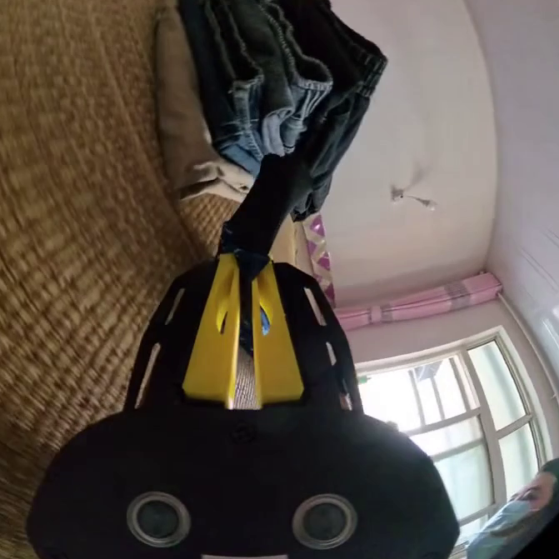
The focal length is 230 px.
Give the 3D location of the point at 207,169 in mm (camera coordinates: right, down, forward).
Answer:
(-103, -158, 303)

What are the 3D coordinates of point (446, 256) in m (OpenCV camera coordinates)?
(2.465, -0.275, 2.984)

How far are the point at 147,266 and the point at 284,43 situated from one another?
416 millimetres

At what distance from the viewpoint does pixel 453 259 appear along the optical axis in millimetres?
3005

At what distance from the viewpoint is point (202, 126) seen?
0.924 feet

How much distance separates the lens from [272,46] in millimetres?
268

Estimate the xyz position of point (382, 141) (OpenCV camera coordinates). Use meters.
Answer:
(1.187, -1.479, 2.185)

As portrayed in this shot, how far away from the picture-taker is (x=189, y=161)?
0.926 ft

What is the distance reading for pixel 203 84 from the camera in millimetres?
272

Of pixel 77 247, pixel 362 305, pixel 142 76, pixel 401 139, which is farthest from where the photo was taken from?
pixel 362 305

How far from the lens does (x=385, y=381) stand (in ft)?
9.551

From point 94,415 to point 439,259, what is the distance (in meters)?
3.847

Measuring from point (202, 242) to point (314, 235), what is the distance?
2745 mm

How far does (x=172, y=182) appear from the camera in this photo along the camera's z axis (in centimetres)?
30.0

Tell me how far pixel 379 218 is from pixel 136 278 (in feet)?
9.982

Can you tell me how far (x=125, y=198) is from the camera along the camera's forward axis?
8.62 inches

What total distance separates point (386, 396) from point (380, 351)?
2.076 ft

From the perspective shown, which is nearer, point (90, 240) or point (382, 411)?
point (90, 240)

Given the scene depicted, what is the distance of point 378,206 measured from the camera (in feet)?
8.834

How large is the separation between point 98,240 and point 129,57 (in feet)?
1.012

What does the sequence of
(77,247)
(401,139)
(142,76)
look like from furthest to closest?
(401,139) → (142,76) → (77,247)

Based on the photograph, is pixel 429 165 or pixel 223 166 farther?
pixel 429 165
